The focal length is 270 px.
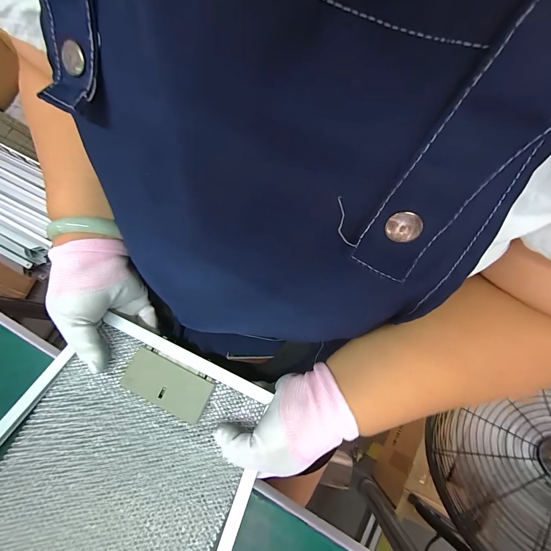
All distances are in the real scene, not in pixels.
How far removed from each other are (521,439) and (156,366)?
675 mm

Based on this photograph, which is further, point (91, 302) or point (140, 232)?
point (91, 302)

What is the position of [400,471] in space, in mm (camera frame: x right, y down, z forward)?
(336, 527, 738)

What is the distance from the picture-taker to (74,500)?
0.25 meters

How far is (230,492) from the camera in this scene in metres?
0.24

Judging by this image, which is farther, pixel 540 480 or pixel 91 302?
pixel 540 480

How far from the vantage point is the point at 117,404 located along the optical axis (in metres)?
0.27

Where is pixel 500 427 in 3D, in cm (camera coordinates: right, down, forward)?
(45.1, 30.4, 55.2)

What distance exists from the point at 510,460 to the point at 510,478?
0.097 ft

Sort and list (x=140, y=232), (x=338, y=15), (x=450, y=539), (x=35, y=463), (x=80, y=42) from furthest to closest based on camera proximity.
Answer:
(x=450, y=539) > (x=35, y=463) > (x=140, y=232) > (x=80, y=42) > (x=338, y=15)

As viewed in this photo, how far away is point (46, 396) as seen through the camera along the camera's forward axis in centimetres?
26.3

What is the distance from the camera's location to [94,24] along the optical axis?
12.3cm

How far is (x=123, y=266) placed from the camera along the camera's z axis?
0.905ft

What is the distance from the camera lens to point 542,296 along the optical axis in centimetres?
18.6

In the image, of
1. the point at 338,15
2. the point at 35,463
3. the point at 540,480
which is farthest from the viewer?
the point at 540,480

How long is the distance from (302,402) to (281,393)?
24mm

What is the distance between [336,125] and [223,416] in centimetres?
25.7

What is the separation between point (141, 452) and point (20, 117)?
921 millimetres

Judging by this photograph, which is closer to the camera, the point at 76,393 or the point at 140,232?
the point at 140,232

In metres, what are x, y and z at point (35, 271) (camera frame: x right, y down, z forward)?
(-0.403, -0.007, 0.462)

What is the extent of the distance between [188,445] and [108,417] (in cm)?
8.2

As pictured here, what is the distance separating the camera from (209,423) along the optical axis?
0.26m

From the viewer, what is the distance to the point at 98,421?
262 millimetres
